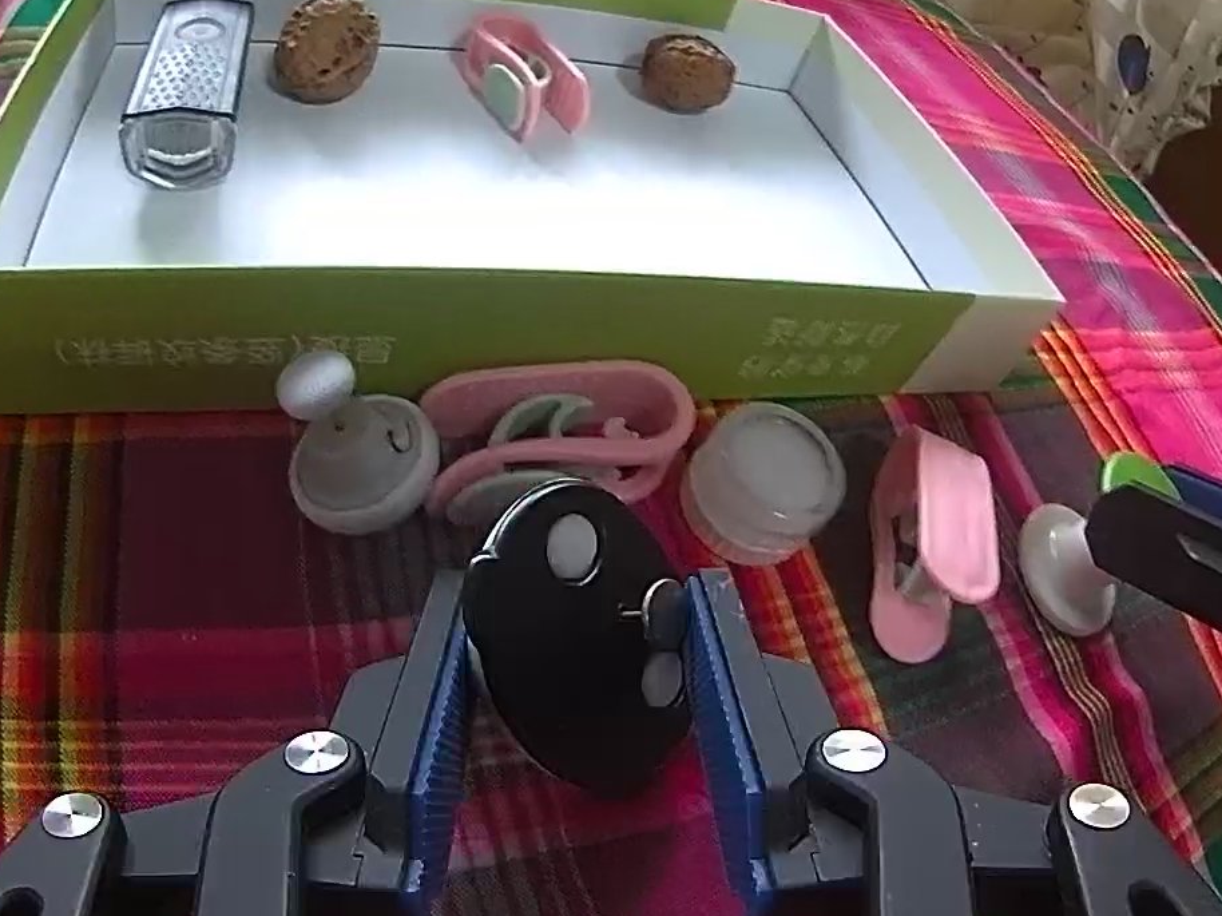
### relative to the camera, is the pink clip farther or closer than the white knob?
farther

### Does the round white jar stay within the width that fits between gripper fingers opened to 46 millimetres? Reply YES or NO.
YES

### Is the pink clip a place that the green-sided box located at 445,332 reaches by moving closer to the camera or farther from the camera?
farther

### Judging by the image, which way, down or up, should the metal grater go to reach the green-sided box located at 445,332?
down

### relative to the metal grater, is the pink clip left or right in the picture?
right

### Seen from the wrist camera, is moving the green-sided box located at 445,332 toward the metal grater a move to the right or to the left?
left

### Toward which side of the image, left or right, must the white knob move to be horizontally centred?
right

